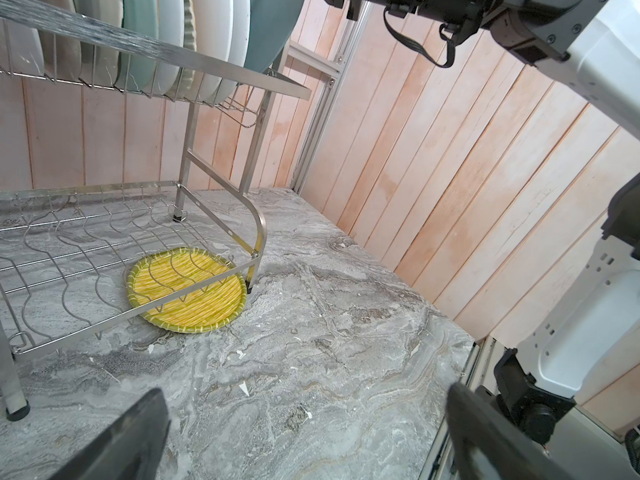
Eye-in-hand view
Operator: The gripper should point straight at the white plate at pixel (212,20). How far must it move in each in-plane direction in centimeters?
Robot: It needs 7.8 cm to the left and 13.8 cm up.
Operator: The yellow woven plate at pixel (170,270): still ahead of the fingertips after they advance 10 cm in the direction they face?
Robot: yes
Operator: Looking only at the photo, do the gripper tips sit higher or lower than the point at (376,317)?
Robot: In the photo, the gripper tips appear lower than the point at (376,317).
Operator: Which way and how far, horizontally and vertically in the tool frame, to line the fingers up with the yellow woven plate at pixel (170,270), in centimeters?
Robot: In the end effector's frame, pointing the fingers straight at the yellow woven plate at pixel (170,270) calls for a shift of 21.8 cm to the left and 16.0 cm down.
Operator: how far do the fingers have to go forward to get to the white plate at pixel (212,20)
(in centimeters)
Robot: I'd say 24.0 cm.
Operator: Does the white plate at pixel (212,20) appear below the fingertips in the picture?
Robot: No.
